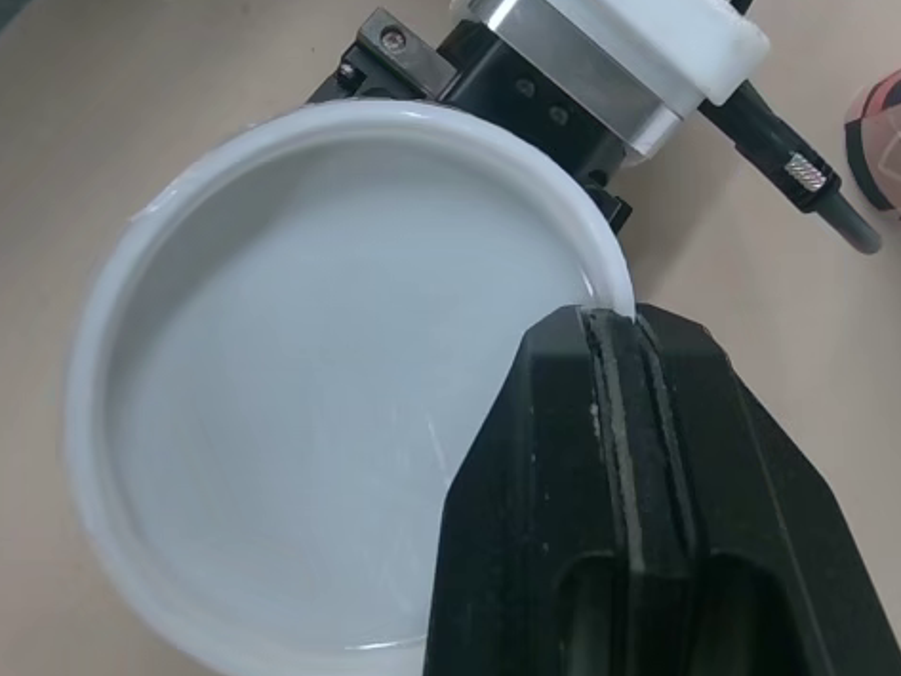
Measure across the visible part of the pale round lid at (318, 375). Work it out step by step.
True size ≈ 7.2 cm
Opposite edges: (170, 639), (465, 117)
Apparent size = √((465 - 170)² + (639 - 117)²) = 600 px
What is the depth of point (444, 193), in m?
0.102
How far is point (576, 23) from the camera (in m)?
0.139
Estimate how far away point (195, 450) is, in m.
0.095
